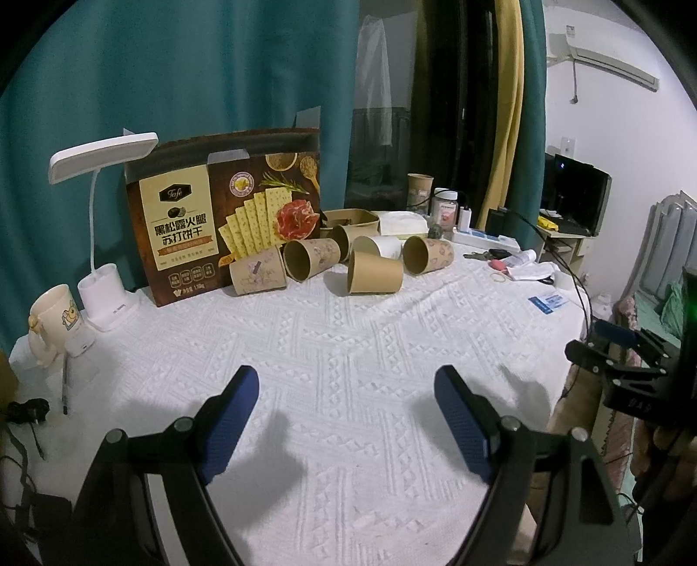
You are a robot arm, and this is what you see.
What depth would a depth sensor at the camera report for the patterned cup near (428,255)? No need to be exact. Answer: approximately 464 mm
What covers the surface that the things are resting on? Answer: A white textured cloth covers the table.
Could you estimate how far the plain brown cup near (374,272) is from the camera? No need to be exact. Answer: approximately 410 mm
The spot at pixel (282,395): less than 100 mm from camera? Answer: no
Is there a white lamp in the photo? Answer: Yes, there is a white lamp on the left side.
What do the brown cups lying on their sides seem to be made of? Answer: Paper or thin cardboard
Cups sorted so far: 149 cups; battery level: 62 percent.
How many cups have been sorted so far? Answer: 149 cups have been sorted so far.
